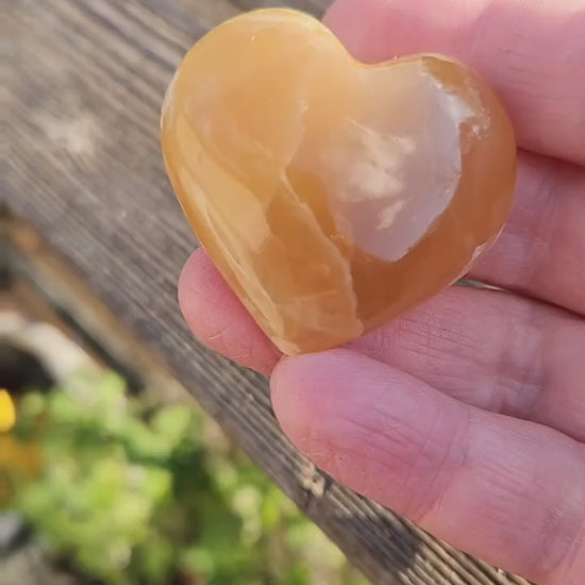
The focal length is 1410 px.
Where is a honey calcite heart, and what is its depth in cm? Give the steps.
Pixel: (334, 174)
Edges: (165, 101), (490, 241)
Size in the image = sqrt((490 - 165)^2 + (241 - 101)^2) = 354 px
Actual size: about 4.7 cm
Depth = focal length * actual size / size in the image = 1410 * 4.7 / 354 = 18.7 cm
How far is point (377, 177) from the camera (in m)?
0.185
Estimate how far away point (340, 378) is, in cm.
18.5
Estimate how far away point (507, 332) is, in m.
0.211
